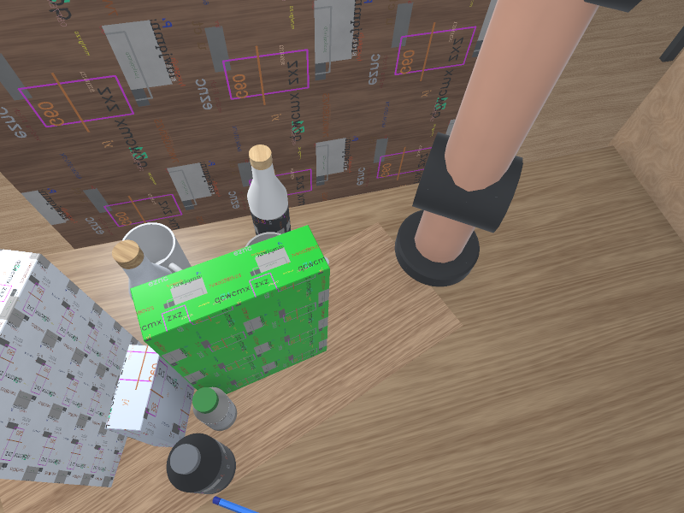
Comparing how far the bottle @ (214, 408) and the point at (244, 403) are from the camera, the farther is the point at (244, 403).
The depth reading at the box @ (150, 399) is 50.6cm.
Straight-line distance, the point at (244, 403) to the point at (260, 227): 26.8cm.
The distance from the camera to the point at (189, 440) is 52.9cm.
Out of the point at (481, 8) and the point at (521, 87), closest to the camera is the point at (521, 87).
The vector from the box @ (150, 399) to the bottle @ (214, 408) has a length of 8.5cm.
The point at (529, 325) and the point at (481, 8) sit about 61.6cm from each other.
